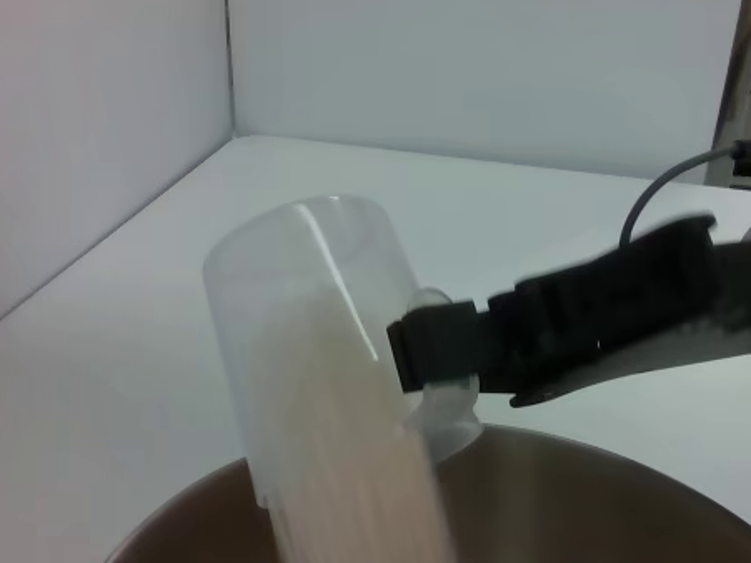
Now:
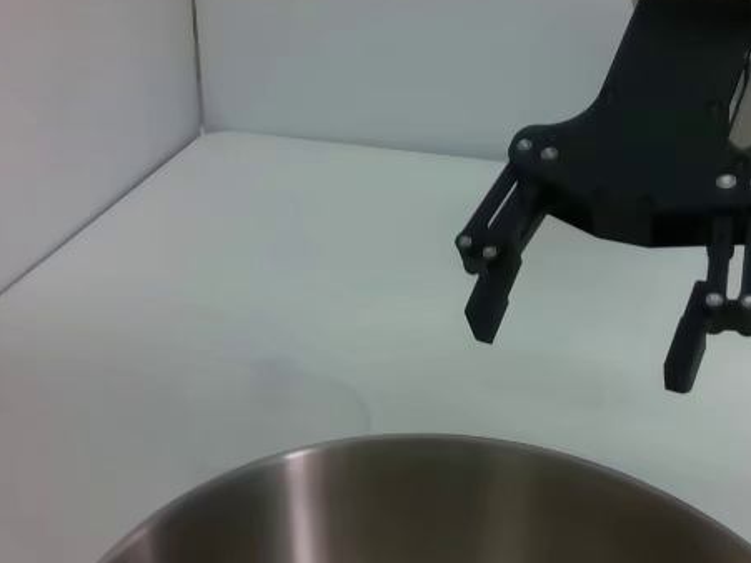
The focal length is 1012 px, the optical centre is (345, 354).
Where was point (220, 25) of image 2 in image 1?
[252, 32]
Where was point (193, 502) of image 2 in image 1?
[218, 479]
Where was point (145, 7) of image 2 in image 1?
[179, 14]
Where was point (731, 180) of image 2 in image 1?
moved
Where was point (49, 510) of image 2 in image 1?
[82, 493]
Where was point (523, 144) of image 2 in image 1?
moved
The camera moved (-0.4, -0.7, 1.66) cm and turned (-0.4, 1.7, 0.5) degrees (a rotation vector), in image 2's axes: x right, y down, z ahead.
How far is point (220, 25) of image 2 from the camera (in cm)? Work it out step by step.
Match in image 1: (252, 32)
Lens distortion: small
Corrected for the turn = (252, 32) rotated by (0.4, -1.7, -0.5) degrees = (219, 24)
Parallax in x = 219 - 220 = -1 px, too small to triangulate
Estimated depth ≈ 81.6 cm
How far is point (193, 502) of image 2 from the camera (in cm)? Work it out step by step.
Match in image 1: (218, 479)
Lens distortion: small
Corrected for the turn = (218, 479) rotated by (0.4, -1.7, -0.5) degrees = (189, 474)
Parallax in y = 474 - 502 = -28 px
Pixels from centre = 474 - 354 = 120 px
Depth = (focal length × move down - pixels from centre × move ahead) / parallax = (1012 × (-0.7) - 120 × 1.66) / (-28) = (-708.4 - 199.2) / (-28) = -907.6 / (-28) = 32.4 cm
